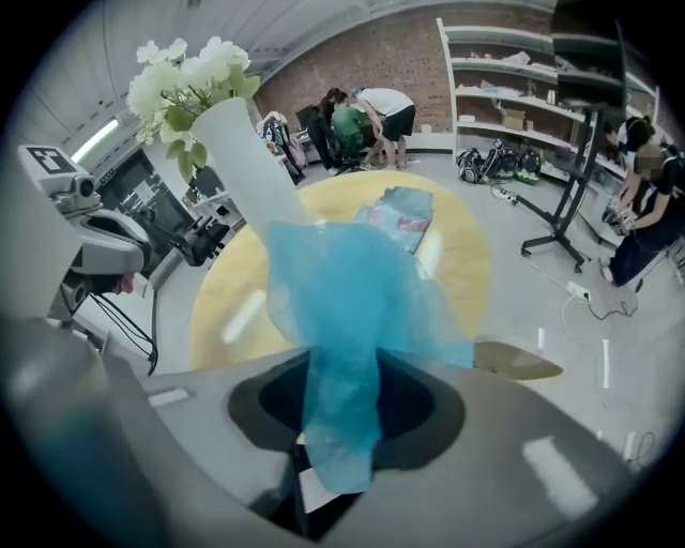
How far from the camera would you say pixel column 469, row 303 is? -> ~5.5 inches
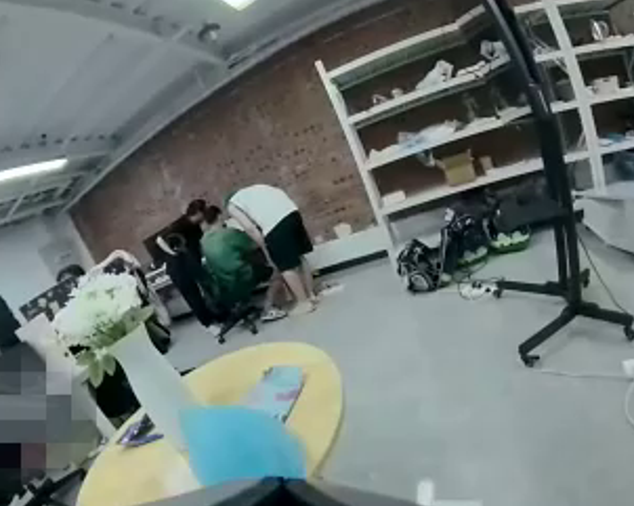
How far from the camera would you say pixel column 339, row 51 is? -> ~124.6 inches
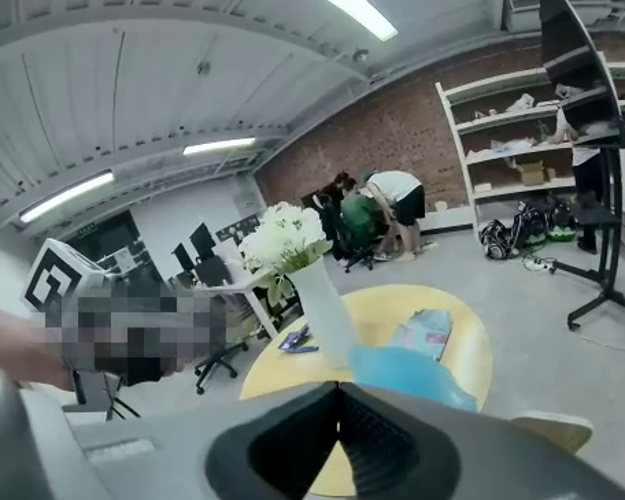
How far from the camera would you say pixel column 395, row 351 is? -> ~10.3 inches
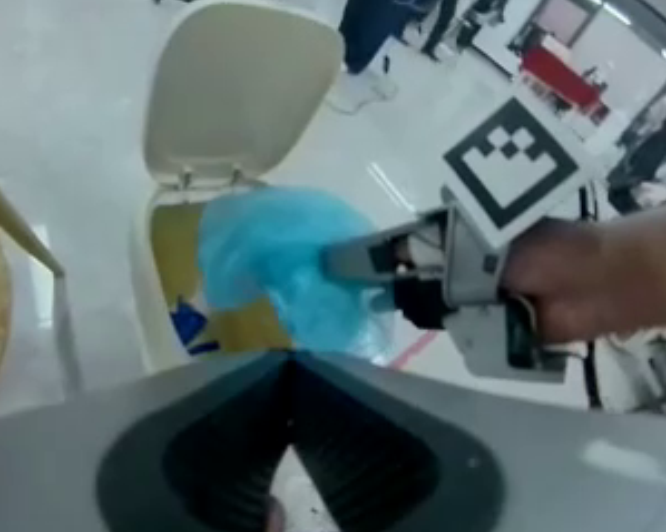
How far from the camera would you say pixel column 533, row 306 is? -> ~7.6 inches
